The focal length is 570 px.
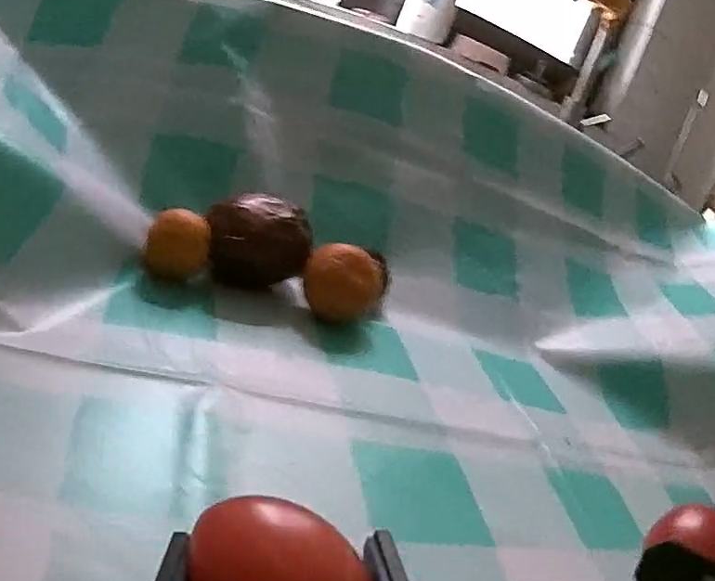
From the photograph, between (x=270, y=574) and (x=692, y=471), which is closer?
(x=270, y=574)

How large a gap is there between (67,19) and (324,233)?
0.803ft

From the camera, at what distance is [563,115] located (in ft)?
3.410

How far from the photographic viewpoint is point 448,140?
0.447 metres

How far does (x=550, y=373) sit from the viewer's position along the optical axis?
0.398 meters

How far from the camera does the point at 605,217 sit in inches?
20.53

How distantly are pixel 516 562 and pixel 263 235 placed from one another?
212 mm

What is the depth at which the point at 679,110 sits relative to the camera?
3.876 ft

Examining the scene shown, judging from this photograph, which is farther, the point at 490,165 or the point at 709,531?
the point at 490,165

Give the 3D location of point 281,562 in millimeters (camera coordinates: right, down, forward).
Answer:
(-13, 47, 91)

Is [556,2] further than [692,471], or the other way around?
[556,2]

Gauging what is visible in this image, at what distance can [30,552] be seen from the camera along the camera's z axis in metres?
0.135

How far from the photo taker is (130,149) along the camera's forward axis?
344mm

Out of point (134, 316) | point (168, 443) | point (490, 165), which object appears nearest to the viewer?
point (168, 443)

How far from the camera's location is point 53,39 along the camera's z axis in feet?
1.098

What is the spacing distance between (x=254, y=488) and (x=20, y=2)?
0.379m

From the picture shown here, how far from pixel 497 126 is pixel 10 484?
0.445m

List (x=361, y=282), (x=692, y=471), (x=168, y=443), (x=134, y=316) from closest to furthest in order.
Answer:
(x=168, y=443) → (x=134, y=316) → (x=361, y=282) → (x=692, y=471)

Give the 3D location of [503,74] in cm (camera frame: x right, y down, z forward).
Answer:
(31.3, -46.4, 112.8)

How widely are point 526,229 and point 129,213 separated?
313 mm

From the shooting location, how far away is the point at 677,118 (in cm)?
118.3

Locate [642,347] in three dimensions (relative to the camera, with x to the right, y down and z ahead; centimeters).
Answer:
(22.8, 3.5, 41.6)

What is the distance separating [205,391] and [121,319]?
6.1 cm
